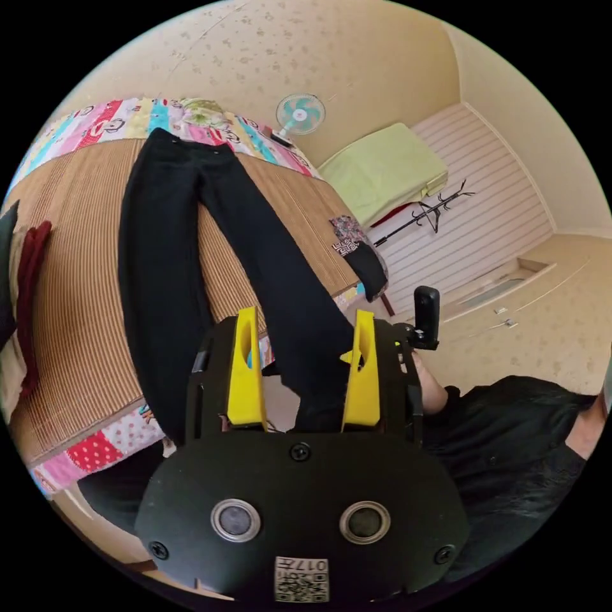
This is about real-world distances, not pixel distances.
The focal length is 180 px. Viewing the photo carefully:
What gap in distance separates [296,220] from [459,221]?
2.24 meters

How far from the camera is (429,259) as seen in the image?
2.02m

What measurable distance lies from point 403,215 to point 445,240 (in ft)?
2.05

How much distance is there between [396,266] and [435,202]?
1021 mm

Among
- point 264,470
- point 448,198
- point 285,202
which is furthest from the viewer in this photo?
point 448,198

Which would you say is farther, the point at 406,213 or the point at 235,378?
the point at 406,213

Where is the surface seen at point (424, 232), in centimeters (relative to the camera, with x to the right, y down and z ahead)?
(145.9, -102.6, 189.5)

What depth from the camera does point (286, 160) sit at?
863 mm

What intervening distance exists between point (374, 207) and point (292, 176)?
126.6 centimetres

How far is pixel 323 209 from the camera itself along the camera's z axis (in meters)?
0.88

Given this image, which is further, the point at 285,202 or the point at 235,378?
the point at 285,202

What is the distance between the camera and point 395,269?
2.36 m

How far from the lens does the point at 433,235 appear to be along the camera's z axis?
6.080 feet

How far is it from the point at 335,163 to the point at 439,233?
1.53m

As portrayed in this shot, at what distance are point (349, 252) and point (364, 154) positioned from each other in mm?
1705

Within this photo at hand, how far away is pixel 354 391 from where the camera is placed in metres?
0.07

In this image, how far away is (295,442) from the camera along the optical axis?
4.8 centimetres

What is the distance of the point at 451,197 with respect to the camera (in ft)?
4.76

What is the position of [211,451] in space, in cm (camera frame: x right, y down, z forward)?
(-3.2, 4.5, 4.2)

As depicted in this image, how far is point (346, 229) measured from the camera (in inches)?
35.40

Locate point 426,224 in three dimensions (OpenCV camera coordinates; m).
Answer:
(1.464, -1.109, 1.833)

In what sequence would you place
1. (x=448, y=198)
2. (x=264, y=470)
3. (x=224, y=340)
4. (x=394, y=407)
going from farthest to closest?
(x=448, y=198) > (x=224, y=340) > (x=394, y=407) > (x=264, y=470)

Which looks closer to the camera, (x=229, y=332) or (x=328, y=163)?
(x=229, y=332)
